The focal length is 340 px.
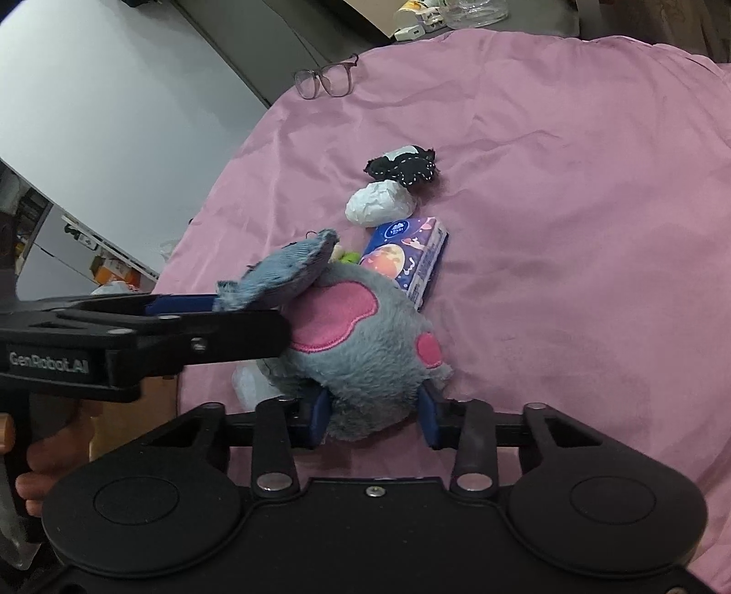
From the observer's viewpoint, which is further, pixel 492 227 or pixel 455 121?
pixel 455 121

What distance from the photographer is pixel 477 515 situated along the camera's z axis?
45mm

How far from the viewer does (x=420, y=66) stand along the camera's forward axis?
33.0 centimetres

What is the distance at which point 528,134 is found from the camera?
0.22m

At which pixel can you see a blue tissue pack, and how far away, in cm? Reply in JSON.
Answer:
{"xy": [407, 261], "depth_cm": 20.0}

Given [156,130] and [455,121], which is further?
[156,130]

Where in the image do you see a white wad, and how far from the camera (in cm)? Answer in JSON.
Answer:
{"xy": [379, 204], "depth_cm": 22.5}

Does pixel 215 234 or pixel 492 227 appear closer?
pixel 492 227

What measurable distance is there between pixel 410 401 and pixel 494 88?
280mm

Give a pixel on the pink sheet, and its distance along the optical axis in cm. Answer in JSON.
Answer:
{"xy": [571, 192], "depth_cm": 18.4}

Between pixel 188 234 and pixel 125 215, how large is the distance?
0.95 metres

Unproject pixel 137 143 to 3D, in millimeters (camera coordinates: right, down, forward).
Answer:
(-918, -612, 976)

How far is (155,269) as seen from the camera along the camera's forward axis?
1.19m

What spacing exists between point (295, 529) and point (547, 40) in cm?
42.1

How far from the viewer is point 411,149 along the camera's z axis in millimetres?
248

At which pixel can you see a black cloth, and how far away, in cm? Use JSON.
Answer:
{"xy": [405, 167], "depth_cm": 23.6}

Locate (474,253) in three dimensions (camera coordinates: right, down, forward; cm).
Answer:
(6.0, -3.0, 20.2)

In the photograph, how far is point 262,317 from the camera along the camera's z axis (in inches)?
5.11

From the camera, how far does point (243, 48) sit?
1041 millimetres

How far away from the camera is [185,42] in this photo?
0.95 metres

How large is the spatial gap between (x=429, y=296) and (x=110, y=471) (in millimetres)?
183
